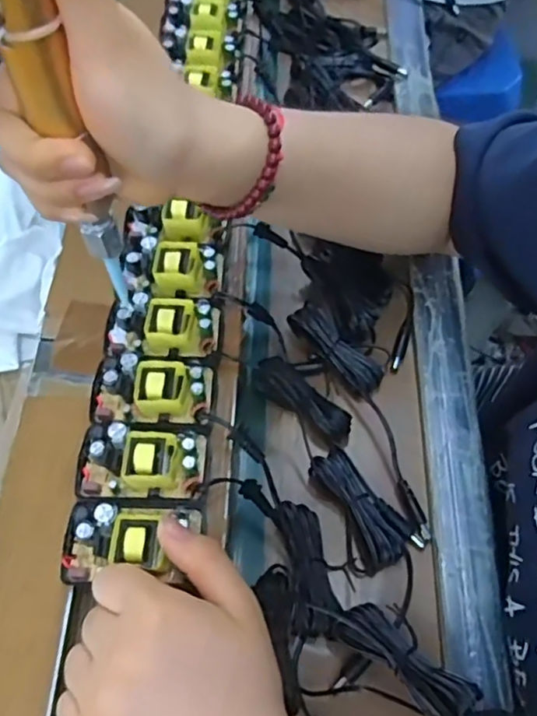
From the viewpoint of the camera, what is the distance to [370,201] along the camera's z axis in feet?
1.168

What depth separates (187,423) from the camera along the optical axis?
339 millimetres

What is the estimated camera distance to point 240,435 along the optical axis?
324 mm

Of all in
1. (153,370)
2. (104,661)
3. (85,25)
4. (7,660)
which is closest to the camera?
(85,25)

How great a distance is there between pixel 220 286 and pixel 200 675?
227mm

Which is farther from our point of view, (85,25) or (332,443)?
(332,443)

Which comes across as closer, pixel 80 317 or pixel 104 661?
pixel 104 661

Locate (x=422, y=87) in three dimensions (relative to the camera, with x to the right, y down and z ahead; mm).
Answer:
(135, -236, 533)

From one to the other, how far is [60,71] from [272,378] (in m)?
0.228

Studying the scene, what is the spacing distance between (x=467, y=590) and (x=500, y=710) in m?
0.060

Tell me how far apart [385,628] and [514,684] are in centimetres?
7.1

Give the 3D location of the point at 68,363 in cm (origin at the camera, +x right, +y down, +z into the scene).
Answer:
(-12.0, 0.3, 36.8)

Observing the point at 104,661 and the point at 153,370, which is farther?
the point at 153,370

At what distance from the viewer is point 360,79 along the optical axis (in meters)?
0.568

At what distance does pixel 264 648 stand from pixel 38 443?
17.4 cm

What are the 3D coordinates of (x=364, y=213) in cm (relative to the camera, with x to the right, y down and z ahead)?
(5.7, -8.5, 36.0)

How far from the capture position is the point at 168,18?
51.2 cm

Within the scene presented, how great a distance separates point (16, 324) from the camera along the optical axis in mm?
401

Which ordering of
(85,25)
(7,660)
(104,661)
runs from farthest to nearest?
(7,660) → (104,661) → (85,25)

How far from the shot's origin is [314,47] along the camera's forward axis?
1.898 ft

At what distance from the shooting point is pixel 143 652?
9.35 inches

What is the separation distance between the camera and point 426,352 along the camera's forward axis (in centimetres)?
41.3

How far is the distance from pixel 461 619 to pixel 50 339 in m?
0.291
